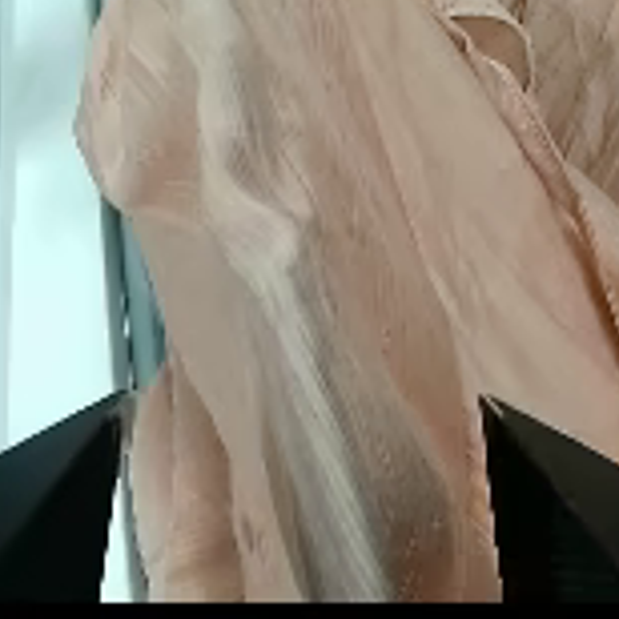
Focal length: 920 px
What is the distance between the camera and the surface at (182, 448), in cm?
Close to 38.4 centimeters.
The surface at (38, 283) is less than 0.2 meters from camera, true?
no
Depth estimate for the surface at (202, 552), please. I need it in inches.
Its depth is about 14.1 inches.
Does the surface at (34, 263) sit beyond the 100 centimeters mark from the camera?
no
